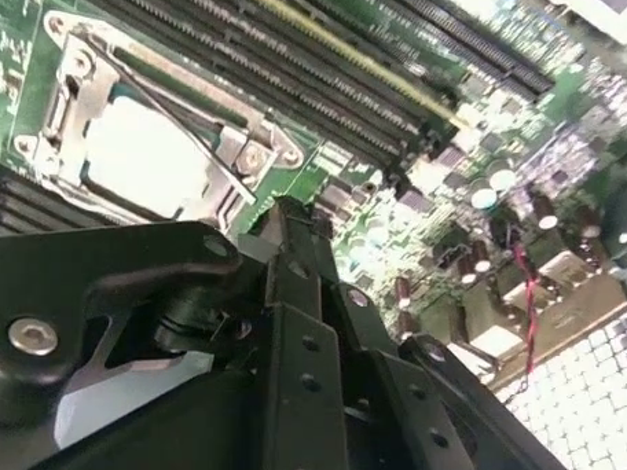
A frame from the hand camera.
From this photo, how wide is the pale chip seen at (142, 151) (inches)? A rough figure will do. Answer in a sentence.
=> The span of the pale chip seen at (142, 151) from edge to edge is 2 in.
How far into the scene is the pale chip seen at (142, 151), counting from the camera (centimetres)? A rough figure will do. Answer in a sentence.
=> The z-distance from the camera to the pale chip seen at (142, 151) is 21 cm.
